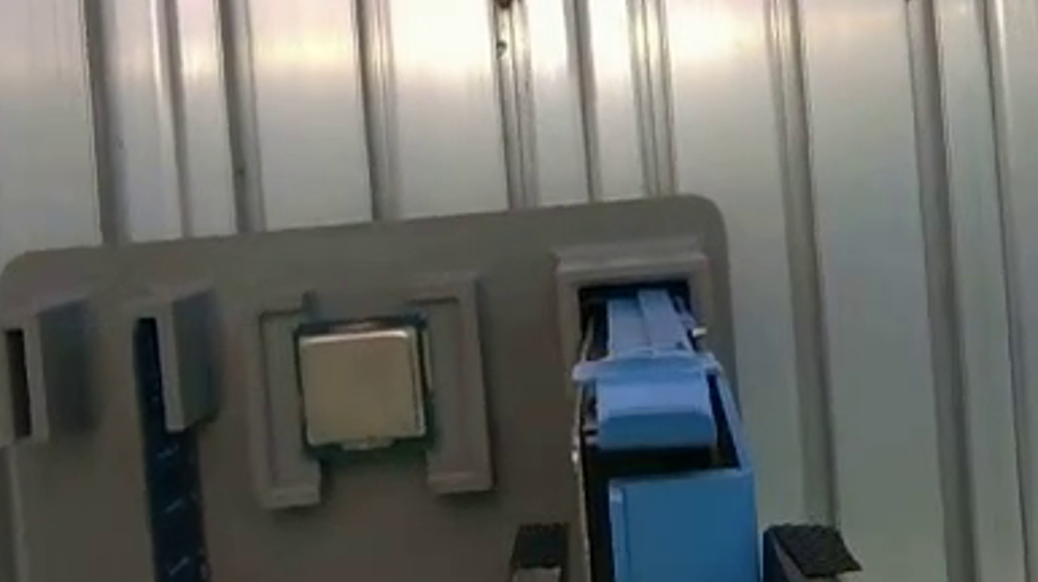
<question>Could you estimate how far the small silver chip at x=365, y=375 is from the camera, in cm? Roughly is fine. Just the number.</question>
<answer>29</answer>
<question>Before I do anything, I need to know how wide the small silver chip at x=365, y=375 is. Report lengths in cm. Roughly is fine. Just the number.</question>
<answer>3</answer>
